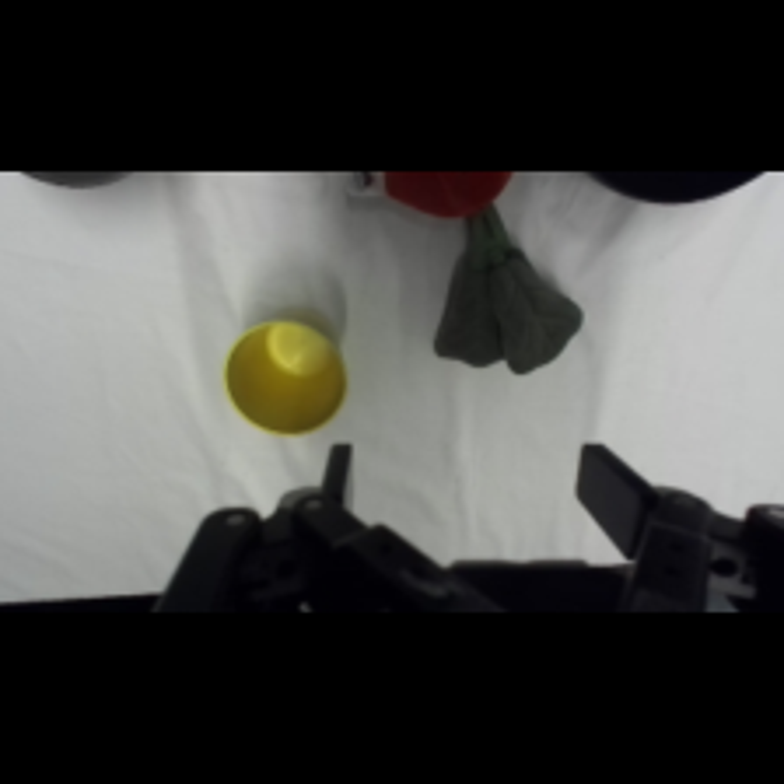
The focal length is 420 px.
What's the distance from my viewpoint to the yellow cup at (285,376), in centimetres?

about 34.6 cm

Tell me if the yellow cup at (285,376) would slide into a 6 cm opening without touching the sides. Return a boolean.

false

